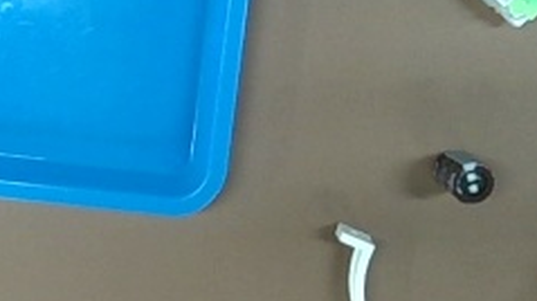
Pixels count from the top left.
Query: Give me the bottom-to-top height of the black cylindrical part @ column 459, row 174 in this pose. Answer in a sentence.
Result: It's 5.4 centimeters tall.
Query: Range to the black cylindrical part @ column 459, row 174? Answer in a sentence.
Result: I'd say 58.2 centimeters.
